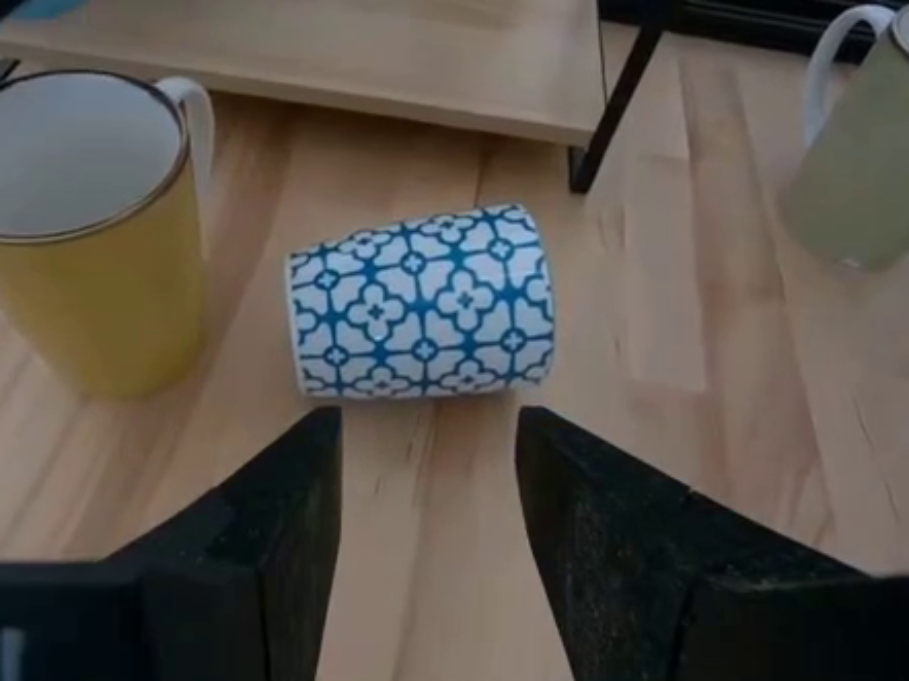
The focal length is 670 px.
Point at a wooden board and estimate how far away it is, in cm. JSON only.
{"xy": [430, 36], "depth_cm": 43.7}
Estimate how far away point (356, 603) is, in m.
0.266
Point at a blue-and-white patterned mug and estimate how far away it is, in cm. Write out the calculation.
Location: (422, 319)
Endpoints: (291, 326), (552, 291)
Size in pixels = √((552 - 291)² + (326 - 291)²) = 263 px
Real size ≈ 10.5 cm
Depth = focal length × real size / size in pixels = 670 × 10.5 / 263 = 26.7 cm
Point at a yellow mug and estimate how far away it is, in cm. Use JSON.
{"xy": [60, 184], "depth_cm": 24.8}
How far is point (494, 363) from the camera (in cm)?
27.3
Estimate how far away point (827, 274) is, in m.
0.395
